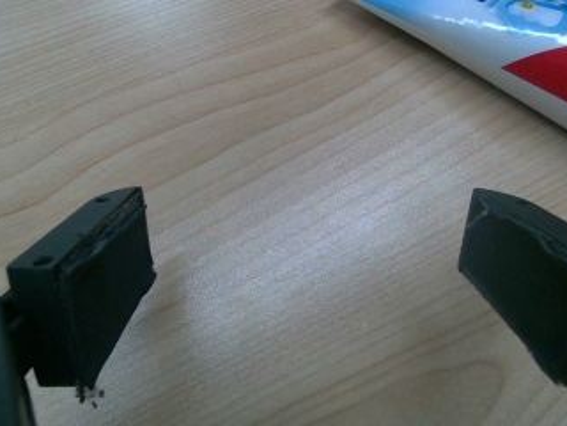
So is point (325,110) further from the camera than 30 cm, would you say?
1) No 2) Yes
1

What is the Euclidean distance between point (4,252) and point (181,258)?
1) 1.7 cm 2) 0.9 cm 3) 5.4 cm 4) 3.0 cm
3

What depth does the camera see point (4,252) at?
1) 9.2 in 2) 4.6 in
2

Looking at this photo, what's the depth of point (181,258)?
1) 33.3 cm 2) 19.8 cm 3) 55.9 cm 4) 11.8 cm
4

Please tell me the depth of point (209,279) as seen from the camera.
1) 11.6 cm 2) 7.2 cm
1

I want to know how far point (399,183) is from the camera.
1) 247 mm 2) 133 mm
2

